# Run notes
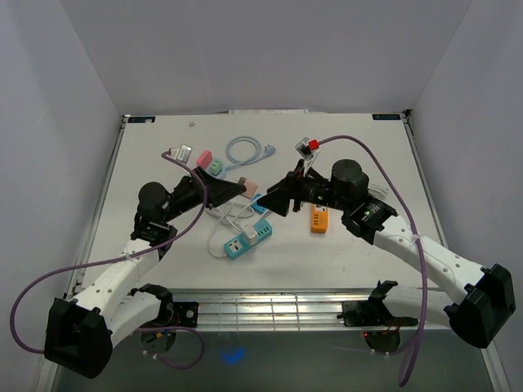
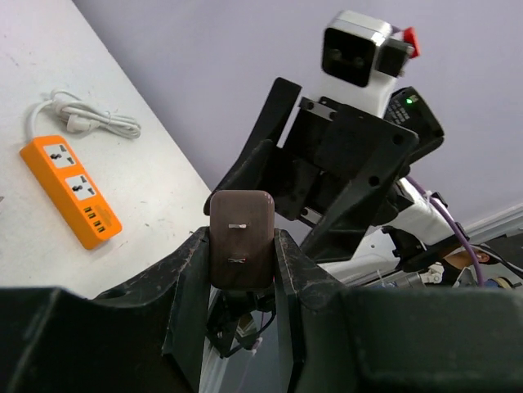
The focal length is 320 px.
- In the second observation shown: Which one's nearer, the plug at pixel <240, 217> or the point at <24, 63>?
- The plug at pixel <240, 217>
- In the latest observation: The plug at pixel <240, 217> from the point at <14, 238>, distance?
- 0.348 meters
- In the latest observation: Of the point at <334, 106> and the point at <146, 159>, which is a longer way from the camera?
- The point at <146, 159>
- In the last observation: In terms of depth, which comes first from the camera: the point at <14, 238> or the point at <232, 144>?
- The point at <14, 238>
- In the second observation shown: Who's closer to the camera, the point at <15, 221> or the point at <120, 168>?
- The point at <15, 221>
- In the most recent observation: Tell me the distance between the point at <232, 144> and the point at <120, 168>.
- 0.315 meters
